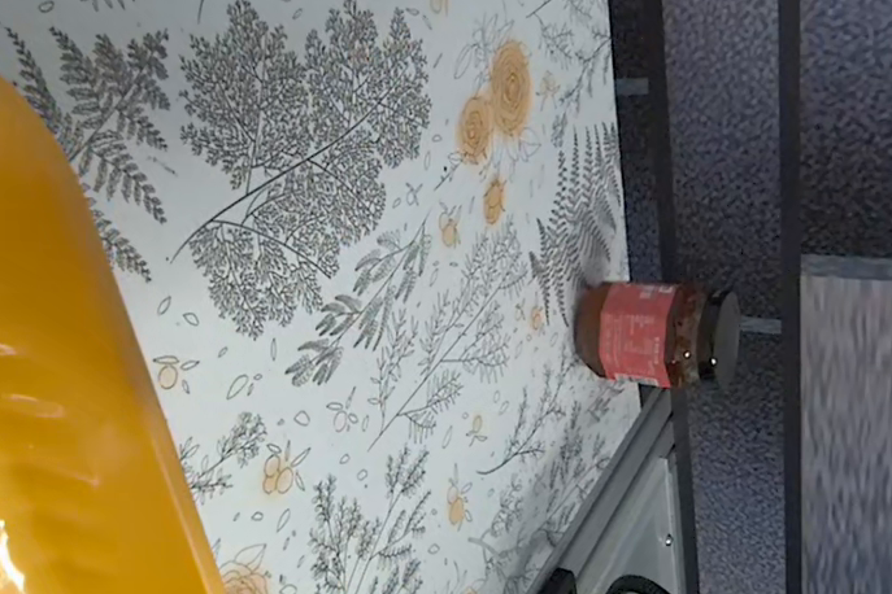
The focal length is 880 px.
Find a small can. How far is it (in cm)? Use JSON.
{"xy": [658, 332], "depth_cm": 50.0}
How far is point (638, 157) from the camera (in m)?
0.635
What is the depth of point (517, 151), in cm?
46.1
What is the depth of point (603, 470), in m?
0.600
